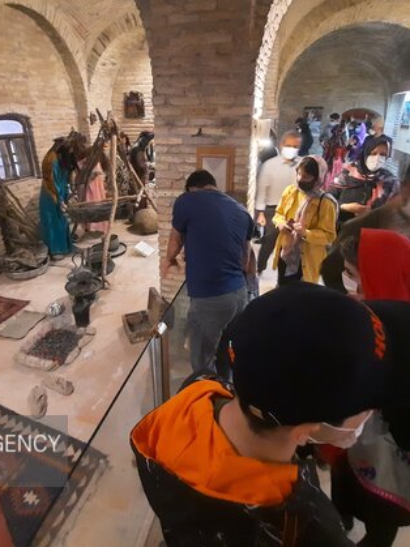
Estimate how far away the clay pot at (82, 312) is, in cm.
433.2
